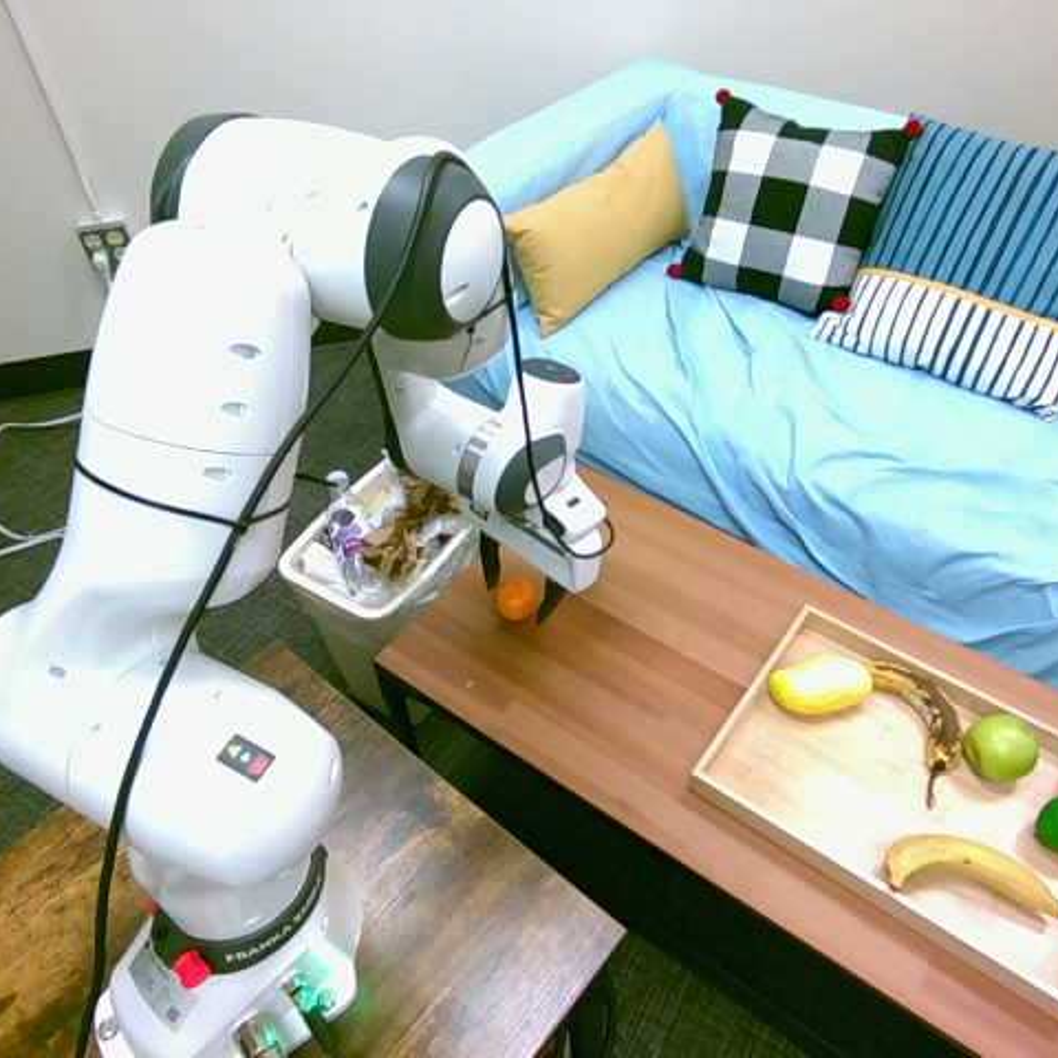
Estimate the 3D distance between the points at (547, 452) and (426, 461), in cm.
12.5
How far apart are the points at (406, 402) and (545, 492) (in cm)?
17.0
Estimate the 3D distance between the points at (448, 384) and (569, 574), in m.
0.381
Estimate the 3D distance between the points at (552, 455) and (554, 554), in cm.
18.4
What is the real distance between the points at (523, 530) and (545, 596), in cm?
9.6
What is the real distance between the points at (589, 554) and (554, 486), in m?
0.131
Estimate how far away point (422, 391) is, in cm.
83.5
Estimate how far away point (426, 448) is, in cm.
90.2
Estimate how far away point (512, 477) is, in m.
0.876
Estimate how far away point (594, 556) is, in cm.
103.3
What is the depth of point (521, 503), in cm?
89.1
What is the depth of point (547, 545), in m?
1.049
